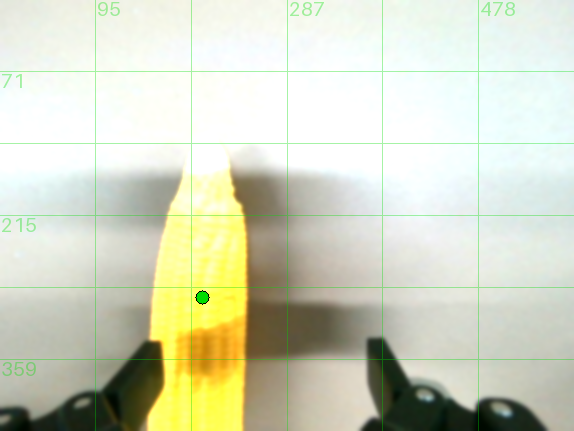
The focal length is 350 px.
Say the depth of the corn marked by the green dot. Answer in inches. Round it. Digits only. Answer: 6
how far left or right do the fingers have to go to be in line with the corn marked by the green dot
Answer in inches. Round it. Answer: left 1
